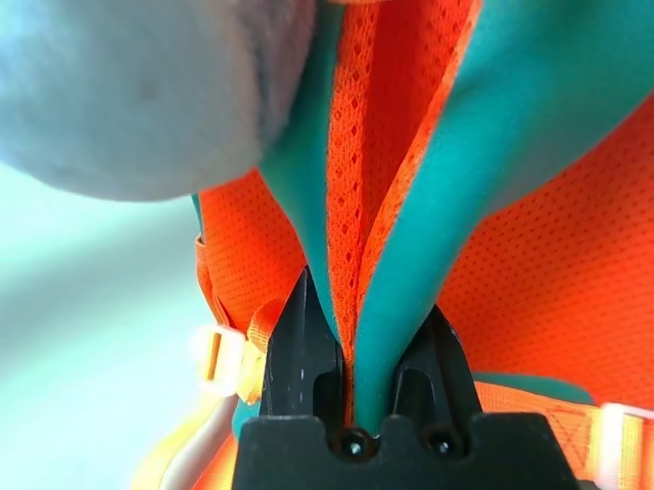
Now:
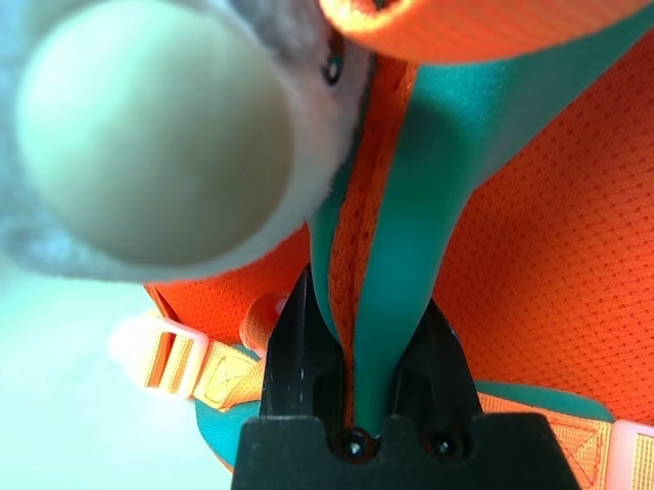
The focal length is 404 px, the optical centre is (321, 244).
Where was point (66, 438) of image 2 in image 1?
out of view
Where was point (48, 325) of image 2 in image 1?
out of view
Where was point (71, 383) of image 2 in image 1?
out of view
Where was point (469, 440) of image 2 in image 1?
on the gripper
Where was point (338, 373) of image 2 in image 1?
on the gripper
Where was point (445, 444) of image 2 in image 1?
on the gripper
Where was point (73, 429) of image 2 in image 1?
out of view
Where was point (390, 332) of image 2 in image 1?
moved
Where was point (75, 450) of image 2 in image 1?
out of view
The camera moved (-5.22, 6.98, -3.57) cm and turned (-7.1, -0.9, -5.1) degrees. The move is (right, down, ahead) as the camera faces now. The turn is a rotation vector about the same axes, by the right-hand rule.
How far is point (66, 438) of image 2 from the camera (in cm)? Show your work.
Same point in image 1: out of view, so can't triangulate
Depth by eye ≈ 21.3 cm
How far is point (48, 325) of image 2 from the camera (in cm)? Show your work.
Same point in image 1: out of view, so can't triangulate
Depth by eye ≈ 26.3 cm
